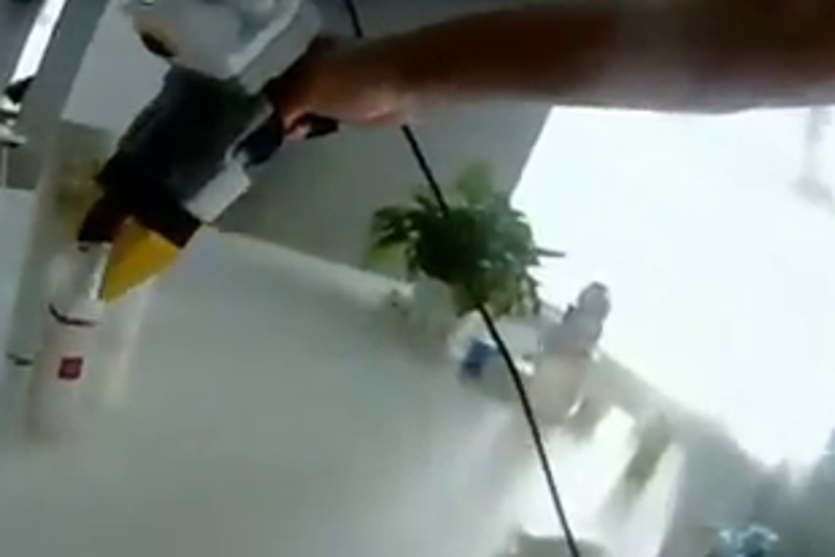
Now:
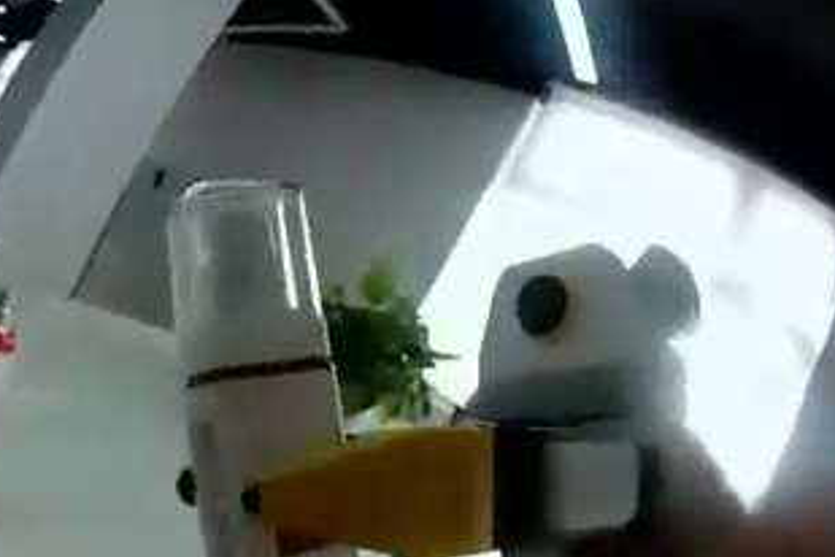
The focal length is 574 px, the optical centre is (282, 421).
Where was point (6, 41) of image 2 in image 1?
out of view
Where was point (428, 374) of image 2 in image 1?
[534, 272]
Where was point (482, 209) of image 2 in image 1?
[558, 107]
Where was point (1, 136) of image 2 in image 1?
[58, 73]
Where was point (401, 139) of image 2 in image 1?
hidden
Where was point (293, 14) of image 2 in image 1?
out of view
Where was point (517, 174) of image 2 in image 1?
hidden
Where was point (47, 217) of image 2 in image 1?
hidden
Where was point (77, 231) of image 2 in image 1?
hidden
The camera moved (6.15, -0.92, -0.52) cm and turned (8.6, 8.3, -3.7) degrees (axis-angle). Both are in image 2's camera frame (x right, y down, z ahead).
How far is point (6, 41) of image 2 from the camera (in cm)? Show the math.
Match in image 1: out of view, so can't triangulate
Depth ≈ 453.6 cm
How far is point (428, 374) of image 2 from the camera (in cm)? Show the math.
Match in image 1: (534, 272)
Lens distortion: too large to triangulate
Depth ≈ 113.8 cm
